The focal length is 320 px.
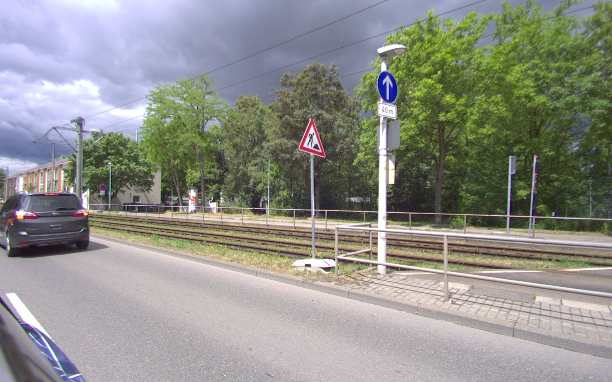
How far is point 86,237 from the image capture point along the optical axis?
8270 mm

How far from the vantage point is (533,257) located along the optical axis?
8.19 meters

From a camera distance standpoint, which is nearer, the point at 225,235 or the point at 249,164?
the point at 225,235

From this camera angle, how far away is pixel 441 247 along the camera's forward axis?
10468 mm

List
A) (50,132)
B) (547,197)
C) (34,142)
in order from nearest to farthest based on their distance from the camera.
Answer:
1. (547,197)
2. (34,142)
3. (50,132)

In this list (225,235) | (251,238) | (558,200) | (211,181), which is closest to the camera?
(251,238)

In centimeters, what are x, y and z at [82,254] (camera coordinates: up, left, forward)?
(-166, 576, 835)

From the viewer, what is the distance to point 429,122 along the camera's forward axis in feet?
56.5

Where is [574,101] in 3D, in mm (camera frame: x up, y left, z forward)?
(4035, -12741, 14840)

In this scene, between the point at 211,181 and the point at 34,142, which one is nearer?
the point at 34,142

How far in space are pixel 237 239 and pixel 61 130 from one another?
22734 mm

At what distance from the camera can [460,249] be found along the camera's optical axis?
9.28 metres

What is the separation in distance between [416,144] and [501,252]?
1316 cm

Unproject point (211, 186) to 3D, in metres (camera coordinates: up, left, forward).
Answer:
(0.57, 13.45, 47.60)

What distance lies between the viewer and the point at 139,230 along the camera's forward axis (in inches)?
643

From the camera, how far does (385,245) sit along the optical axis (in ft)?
35.2

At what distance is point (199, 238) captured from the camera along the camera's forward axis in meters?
12.9

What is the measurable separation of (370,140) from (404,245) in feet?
31.7

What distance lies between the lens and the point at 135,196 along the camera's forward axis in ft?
184

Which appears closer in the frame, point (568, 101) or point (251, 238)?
point (251, 238)

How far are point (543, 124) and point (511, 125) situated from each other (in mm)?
5811

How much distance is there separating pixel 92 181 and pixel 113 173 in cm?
311

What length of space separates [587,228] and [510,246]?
10.2m
